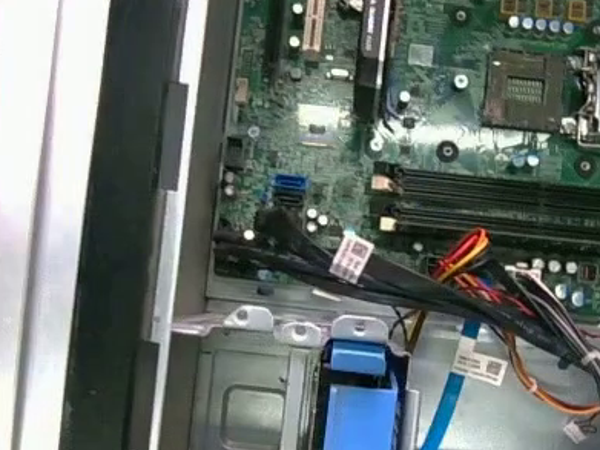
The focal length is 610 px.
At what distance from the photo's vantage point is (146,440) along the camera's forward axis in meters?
0.17

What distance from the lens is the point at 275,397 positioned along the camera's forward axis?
33.7 cm

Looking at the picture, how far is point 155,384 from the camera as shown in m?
0.18

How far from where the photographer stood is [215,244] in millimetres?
323

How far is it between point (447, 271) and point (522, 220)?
80 mm

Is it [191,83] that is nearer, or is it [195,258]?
[191,83]

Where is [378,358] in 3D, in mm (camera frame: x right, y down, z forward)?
(23, 40, 179)

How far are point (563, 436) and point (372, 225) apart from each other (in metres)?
0.16

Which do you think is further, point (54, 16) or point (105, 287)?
point (54, 16)

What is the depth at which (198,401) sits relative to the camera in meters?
0.34

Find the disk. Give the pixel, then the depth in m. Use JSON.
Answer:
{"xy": [359, 413], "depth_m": 0.183}

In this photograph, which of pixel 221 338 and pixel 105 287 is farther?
pixel 221 338

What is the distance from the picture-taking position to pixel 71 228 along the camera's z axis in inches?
14.23

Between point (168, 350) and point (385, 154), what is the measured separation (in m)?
0.19

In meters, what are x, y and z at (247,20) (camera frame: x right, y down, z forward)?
(-0.028, -0.112, 0.350)

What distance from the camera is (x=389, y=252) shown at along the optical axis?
1.076 feet

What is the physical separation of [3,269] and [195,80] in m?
0.23

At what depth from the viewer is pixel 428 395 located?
33.1 centimetres
